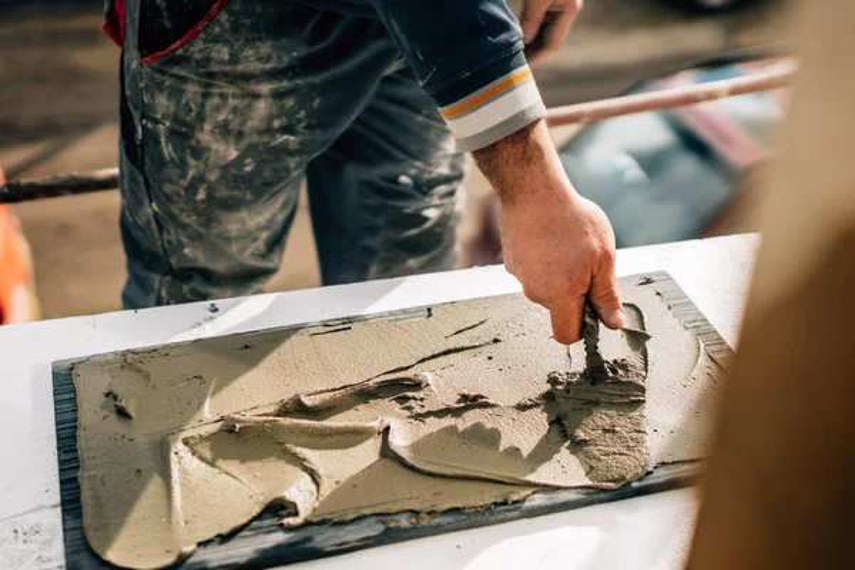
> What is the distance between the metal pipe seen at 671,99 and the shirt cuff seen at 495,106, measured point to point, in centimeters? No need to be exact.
About 69 cm.
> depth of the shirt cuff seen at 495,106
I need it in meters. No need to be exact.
Somewhere near 1.07 m.
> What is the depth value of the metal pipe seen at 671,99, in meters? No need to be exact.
Maybe 1.69 m.
